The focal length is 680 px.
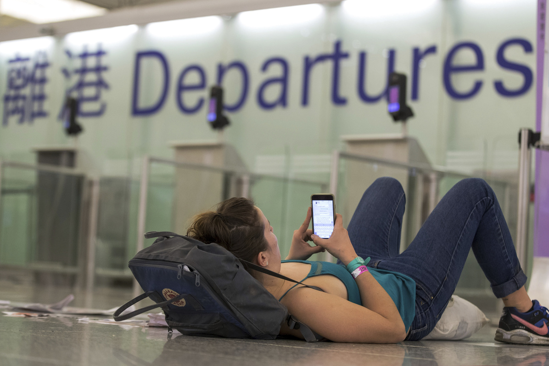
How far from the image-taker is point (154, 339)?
1902 mm

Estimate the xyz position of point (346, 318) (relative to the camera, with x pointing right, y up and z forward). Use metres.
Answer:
(0.20, -0.37, 1.83)

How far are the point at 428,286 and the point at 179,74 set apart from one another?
638 cm

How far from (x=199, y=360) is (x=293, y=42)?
20.5 ft

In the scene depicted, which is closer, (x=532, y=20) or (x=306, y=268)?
(x=306, y=268)

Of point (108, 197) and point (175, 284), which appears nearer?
point (175, 284)

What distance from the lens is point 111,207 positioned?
6.94 meters

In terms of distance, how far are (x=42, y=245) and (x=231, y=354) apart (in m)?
5.55

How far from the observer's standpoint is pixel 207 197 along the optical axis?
5.89 meters

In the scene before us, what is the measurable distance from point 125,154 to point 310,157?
2.59 meters

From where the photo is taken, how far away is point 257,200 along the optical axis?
5447 mm

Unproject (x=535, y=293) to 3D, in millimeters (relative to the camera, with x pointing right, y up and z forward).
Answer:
(1231, -523, 3175)

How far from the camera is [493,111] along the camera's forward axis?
6.42 meters

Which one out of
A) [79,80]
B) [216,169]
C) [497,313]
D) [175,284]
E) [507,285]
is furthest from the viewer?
[79,80]

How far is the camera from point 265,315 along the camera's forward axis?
1809 mm

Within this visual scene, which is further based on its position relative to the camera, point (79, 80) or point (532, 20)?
point (79, 80)

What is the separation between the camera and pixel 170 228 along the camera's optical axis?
595cm

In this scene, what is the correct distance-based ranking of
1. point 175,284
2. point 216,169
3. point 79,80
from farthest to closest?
point 79,80, point 216,169, point 175,284

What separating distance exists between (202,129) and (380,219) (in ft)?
18.8

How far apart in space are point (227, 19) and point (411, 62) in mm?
2290

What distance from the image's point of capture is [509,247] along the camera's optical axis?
7.09 feet

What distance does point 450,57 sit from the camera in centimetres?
659

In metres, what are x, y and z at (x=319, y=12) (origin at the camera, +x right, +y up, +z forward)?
(0.48, 1.84, 7.28)
